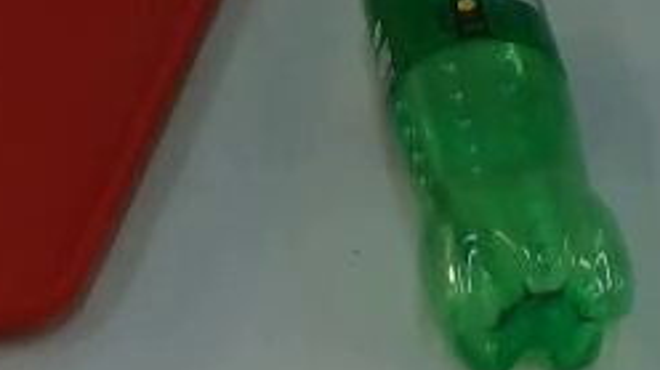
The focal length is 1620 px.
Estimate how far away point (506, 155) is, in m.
0.489
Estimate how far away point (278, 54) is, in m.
0.595
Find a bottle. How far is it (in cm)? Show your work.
Position in the image: (525, 262)
Opposite edges: (398, 134), (565, 78)
Apparent size = √((565 − 398)² + (134 − 78)²) = 176 px
Physical size ≈ 5.5 cm
Distance from the camera = focal length × physical size ÷ apparent size = 1620 × 5.5 ÷ 176 = 50.6 cm
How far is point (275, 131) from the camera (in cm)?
56.9
